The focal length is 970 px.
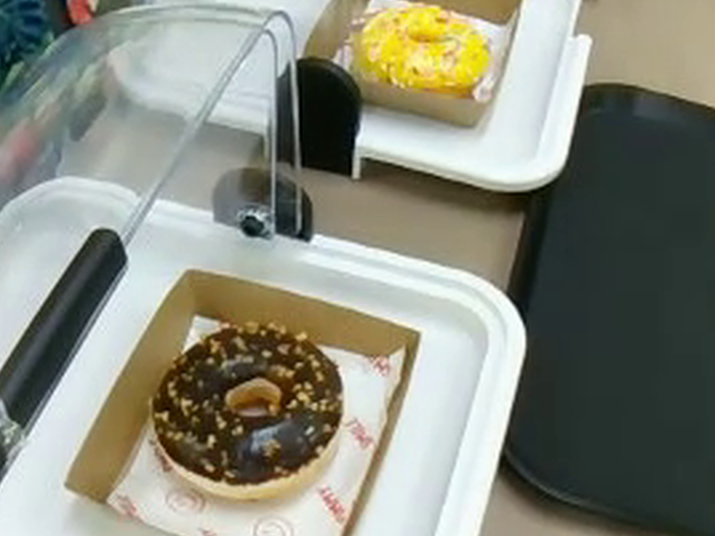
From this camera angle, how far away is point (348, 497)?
45.0cm

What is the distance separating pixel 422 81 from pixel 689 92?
0.733 feet

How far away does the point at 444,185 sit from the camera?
615 millimetres

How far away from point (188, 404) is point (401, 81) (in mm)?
284

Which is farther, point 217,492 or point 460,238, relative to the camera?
point 460,238

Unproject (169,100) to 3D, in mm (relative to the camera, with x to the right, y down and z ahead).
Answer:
(-79, -72, 401)

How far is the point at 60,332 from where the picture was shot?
262mm

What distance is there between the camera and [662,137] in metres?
0.665

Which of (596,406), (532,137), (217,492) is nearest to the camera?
(217,492)

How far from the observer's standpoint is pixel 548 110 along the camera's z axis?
65.4cm

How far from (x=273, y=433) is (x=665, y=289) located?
265 mm

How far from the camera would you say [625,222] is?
23.75 inches

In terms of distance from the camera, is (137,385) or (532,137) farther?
(532,137)

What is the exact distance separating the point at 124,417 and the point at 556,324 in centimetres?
24.7

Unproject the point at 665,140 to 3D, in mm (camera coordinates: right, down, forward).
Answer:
(220, -91, 662)

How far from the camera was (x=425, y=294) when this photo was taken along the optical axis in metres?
0.528

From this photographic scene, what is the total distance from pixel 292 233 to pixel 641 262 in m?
0.219

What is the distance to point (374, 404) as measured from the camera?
48.1 centimetres

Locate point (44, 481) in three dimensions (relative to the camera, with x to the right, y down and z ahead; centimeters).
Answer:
(-15.3, 10.5, 45.0)

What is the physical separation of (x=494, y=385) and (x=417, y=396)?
1.60 inches

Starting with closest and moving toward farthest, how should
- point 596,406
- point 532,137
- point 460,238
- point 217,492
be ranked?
point 217,492
point 596,406
point 460,238
point 532,137

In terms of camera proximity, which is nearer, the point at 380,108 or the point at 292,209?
the point at 292,209

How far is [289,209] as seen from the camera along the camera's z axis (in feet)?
1.694
